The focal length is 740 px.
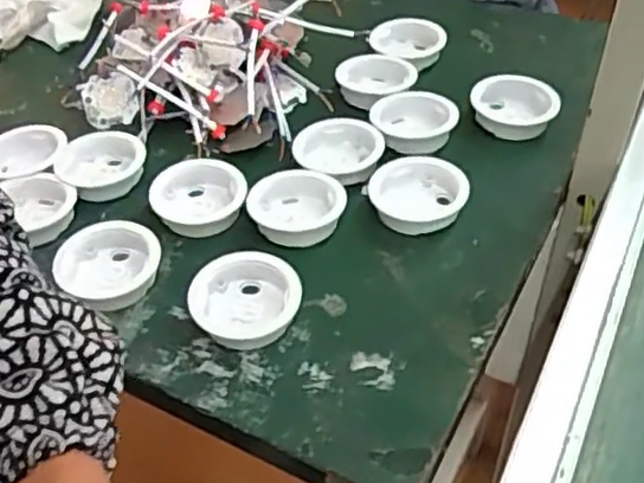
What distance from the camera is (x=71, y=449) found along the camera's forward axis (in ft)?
0.937

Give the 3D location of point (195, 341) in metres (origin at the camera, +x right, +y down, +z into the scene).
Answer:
(-0.084, 0.067, 0.492)

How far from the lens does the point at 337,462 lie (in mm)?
424

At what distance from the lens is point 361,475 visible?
418 millimetres

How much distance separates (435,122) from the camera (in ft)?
2.203

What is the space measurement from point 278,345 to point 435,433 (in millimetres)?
117

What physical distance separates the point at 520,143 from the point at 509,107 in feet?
0.173

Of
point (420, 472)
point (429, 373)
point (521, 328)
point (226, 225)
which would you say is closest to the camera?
point (420, 472)

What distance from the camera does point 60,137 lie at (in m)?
0.640

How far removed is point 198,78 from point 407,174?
0.717ft

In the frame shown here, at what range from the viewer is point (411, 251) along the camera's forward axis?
1.820 feet

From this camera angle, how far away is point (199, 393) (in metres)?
0.463

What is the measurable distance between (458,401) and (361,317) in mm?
89

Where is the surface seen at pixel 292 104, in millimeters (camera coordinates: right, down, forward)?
(-28, -131, 708)

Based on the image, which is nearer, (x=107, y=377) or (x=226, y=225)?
(x=107, y=377)

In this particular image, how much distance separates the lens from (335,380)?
46.7cm

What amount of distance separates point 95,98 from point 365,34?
0.927 feet

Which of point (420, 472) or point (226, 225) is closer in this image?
point (420, 472)

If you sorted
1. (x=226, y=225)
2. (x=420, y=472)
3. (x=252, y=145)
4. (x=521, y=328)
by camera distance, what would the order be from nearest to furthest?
(x=420, y=472)
(x=226, y=225)
(x=252, y=145)
(x=521, y=328)

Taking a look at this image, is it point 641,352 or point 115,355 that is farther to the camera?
point 641,352

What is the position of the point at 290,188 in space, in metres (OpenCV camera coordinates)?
(-0.025, -0.042, 0.595)

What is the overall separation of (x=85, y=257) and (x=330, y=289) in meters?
0.185

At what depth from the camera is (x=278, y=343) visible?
1.608ft
